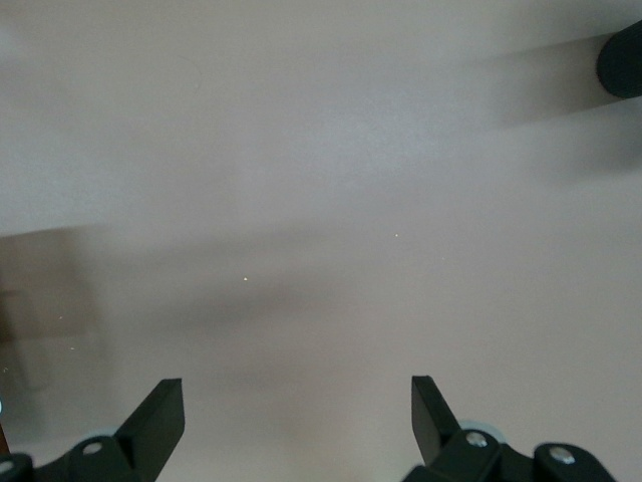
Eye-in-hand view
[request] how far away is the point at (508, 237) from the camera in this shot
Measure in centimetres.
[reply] 59.4
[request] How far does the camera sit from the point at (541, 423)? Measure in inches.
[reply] 25.4
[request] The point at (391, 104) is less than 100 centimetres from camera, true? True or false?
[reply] true
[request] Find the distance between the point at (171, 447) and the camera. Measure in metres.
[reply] 0.139
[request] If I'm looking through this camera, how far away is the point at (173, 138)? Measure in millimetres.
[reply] 577
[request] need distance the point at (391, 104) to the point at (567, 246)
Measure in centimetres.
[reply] 34.7
